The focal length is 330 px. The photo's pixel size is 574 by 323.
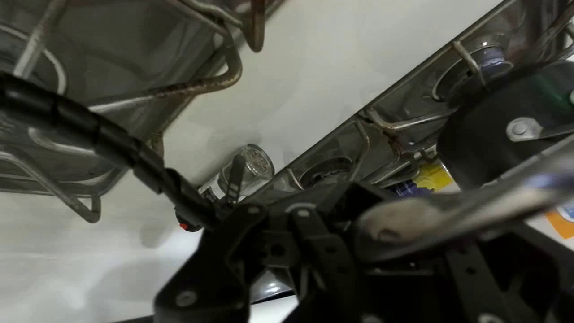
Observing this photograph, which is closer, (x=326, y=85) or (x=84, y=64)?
(x=84, y=64)

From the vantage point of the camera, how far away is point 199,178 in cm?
35.1

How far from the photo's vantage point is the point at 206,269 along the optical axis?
0.09m

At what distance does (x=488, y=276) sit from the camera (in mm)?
83

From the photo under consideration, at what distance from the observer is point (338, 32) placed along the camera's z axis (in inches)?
9.77

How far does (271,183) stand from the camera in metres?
0.41

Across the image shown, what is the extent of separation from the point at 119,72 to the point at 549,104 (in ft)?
1.14

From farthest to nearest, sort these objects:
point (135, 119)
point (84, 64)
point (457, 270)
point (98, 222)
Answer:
1. point (98, 222)
2. point (135, 119)
3. point (84, 64)
4. point (457, 270)

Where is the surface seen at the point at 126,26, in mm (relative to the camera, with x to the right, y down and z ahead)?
(-94, -79, 190)

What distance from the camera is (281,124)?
32.3 centimetres

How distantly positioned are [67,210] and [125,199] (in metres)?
0.05

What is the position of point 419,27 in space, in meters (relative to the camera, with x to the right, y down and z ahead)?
(0.108, -0.113, 0.275)

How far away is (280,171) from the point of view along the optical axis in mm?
401

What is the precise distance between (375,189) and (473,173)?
9.20 inches

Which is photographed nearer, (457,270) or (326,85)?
(457,270)

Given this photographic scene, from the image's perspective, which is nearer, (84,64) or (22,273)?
(84,64)

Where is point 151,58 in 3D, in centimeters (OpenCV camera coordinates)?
(-9.0, -6.7, 21.4)

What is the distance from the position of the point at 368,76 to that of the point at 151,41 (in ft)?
0.62

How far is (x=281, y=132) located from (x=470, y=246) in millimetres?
252

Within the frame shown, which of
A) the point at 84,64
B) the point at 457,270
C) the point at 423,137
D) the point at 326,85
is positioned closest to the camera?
the point at 457,270

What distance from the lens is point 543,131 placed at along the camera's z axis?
284mm

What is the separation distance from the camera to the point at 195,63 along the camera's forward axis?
227 mm

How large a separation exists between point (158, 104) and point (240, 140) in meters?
0.10
